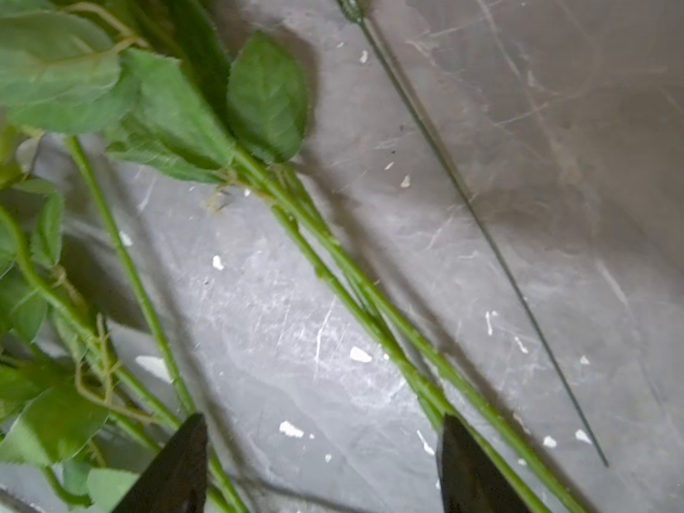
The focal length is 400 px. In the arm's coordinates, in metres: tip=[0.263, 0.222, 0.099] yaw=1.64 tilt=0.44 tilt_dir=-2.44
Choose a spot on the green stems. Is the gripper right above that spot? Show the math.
Green stems: pixel (375, 304)
Spot straight below the gripper: (367, 314)
Gap right in the image ~ 0.002 m
Gap up in the image ~ 0.003 m
Image right, in the arm's axes = (cos(yaw), sin(yaw)) = (cos(1.64), sin(1.64)) = (-0.069, 0.998)
Image up, in the arm's axes = (-sin(yaw), cos(yaw)) = (-0.998, -0.069)
Move = gap right * image right + gap up * image up = 0.002 * (-0.069, 0.998) + 0.003 * (-0.998, -0.069) = (-0.003, 0.002) m
Goal = tip + move = (0.263, 0.222) + (-0.003, 0.002) = (0.260, 0.224) m
Distance to move = sqrt((-0.003)**2 + 0.002**2) = 0.004 m
Lined up (within 0.02 m)? 0.004 < 0.02, so yes
